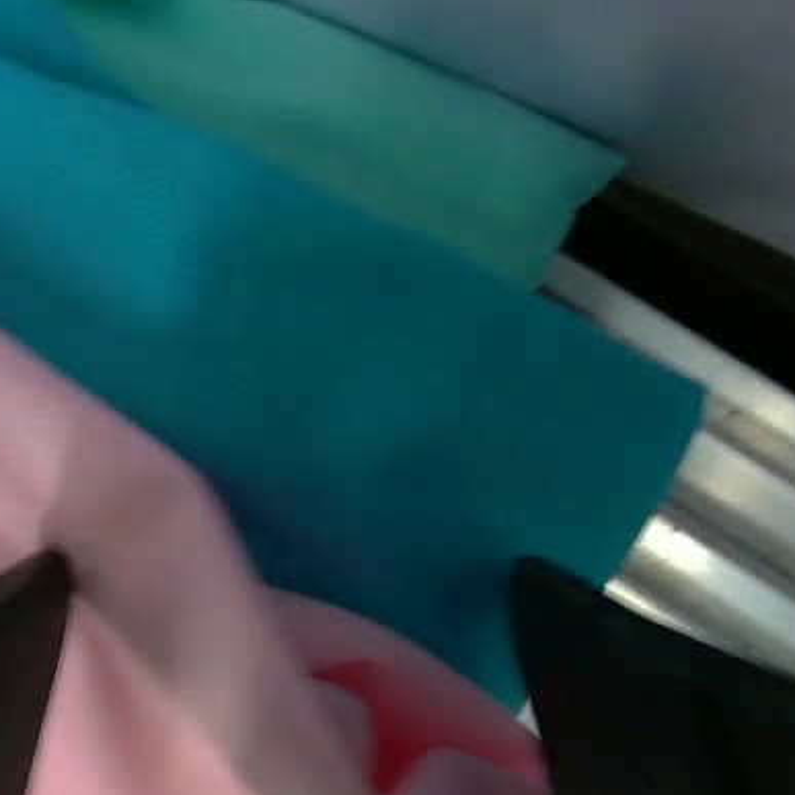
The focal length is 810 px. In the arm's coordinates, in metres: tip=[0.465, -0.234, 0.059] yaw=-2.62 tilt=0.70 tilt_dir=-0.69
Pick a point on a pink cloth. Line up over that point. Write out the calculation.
Pink cloth: pixel (266, 777)
Going straight down, the gripper lands at: (275, 559)
Gap right in the image ~ 0.009 m
Gap up in the image ~ -0.023 m
Image right, in the arm's axes = (cos(yaw), sin(yaw)) = (cos(-2.62), sin(-2.62)) = (-0.867, -0.498)
Image up, in the arm's axes = (-sin(yaw), cos(yaw)) = (0.498, -0.867)
Move = gap right * image right + gap up * image up = 0.009 * (-0.867, -0.498) + (-0.023) * (0.498, -0.867) = (-0.019, 0.015) m
Target = tip + move = (0.465, -0.234) + (-0.019, 0.015) = (0.446, -0.219) m
Length of the move = sqrt((-0.019)**2 + 0.015**2) = 0.024 m
Already lined up (within 0.02 m)? 0.024 >= 0.02, so no
